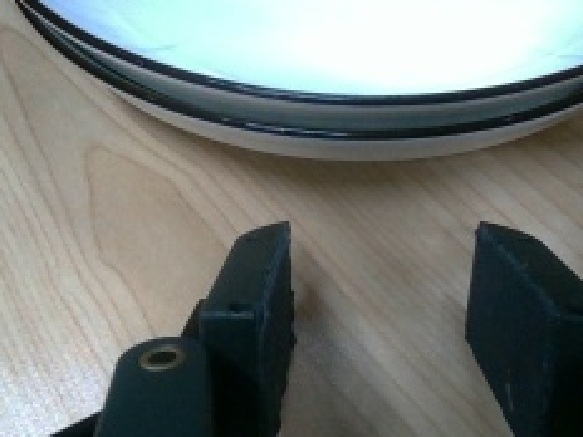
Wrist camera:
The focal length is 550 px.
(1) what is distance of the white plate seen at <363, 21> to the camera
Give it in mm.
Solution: It's roughly 147 mm from the lens.
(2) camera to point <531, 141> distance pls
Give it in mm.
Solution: That's 132 mm.
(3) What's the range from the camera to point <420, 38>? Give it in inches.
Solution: 5.5 in.
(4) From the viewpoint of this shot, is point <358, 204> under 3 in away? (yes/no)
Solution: no
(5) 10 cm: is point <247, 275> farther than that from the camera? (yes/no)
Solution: no
